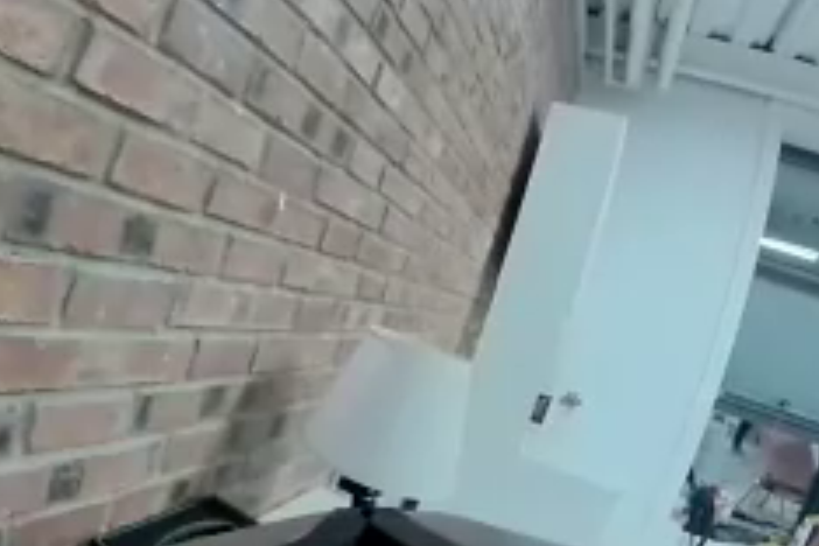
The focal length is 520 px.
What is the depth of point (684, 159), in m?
2.527
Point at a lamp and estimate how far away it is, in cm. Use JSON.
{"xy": [393, 418], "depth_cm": 61.3}
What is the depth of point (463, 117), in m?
1.138
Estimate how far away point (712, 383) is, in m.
2.272
